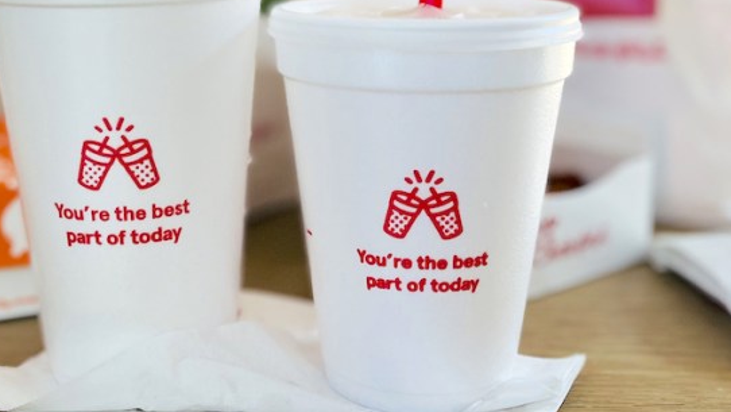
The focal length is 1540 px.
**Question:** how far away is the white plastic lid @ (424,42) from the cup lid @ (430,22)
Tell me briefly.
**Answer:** Somewhere around 0.007 m.

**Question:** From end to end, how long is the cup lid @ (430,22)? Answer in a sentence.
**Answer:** It's 0.097 m long.

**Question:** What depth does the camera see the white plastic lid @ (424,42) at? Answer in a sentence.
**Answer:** It's 0.470 m away.

